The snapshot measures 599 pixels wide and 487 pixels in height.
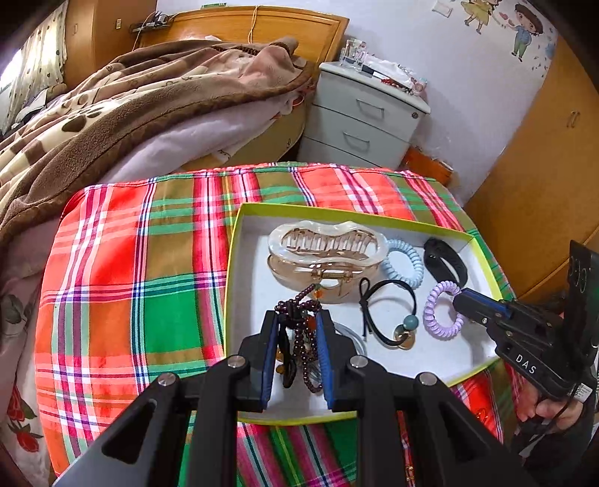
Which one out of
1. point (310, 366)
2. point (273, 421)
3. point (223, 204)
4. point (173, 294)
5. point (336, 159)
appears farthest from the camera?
point (336, 159)

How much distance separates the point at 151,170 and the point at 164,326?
0.299 metres

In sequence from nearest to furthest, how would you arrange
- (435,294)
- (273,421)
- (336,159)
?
(273,421), (435,294), (336,159)

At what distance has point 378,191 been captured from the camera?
0.261 m

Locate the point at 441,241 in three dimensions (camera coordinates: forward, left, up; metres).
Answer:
(0.225, -0.167, 0.019)

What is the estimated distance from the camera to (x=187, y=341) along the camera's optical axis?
0.136 m

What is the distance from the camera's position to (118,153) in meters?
0.258

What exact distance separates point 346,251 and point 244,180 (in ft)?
0.442

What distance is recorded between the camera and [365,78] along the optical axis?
1.865 ft

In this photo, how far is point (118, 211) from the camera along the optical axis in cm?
17.2

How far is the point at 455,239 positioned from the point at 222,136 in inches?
17.75

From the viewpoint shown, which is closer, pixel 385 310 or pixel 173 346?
pixel 173 346

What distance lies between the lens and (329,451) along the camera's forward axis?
112 mm

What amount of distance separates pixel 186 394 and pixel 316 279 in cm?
11.3

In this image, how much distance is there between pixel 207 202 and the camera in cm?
20.2

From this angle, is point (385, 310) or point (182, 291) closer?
point (182, 291)

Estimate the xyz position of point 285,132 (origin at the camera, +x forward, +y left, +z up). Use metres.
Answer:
(0.694, 0.034, 0.420)

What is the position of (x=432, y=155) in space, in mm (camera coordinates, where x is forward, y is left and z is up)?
(914, -677, 508)

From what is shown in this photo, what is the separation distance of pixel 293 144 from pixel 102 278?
0.802 meters

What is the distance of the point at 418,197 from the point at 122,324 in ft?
1.212

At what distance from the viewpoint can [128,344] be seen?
12.1cm

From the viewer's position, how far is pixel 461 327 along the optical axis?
0.172 m

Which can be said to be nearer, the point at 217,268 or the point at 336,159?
the point at 217,268
